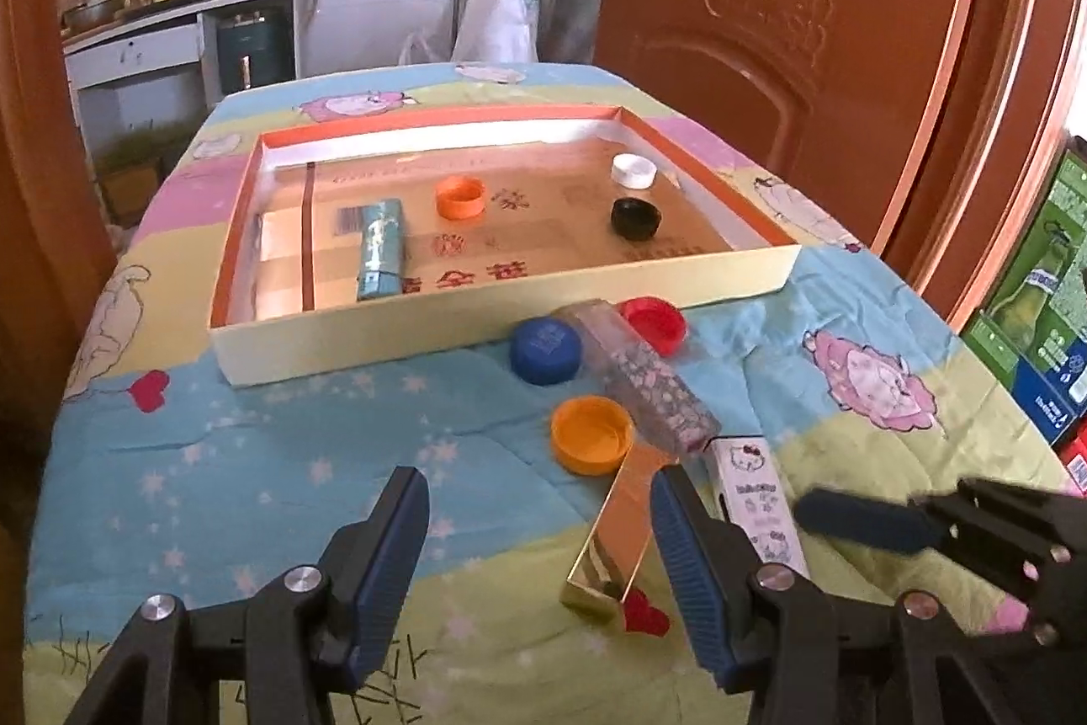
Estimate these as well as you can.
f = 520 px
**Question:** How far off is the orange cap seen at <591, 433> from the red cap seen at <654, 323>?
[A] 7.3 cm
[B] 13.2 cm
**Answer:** A

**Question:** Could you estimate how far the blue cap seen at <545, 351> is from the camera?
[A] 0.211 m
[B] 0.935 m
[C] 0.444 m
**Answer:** A

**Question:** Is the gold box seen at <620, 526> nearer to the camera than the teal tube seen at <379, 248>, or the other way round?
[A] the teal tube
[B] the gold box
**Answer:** B

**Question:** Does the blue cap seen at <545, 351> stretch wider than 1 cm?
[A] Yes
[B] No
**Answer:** A

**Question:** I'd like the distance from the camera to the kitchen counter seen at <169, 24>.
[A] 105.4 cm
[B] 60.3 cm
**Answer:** A

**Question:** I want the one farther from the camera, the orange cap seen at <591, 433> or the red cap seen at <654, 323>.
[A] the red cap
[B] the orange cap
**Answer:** A

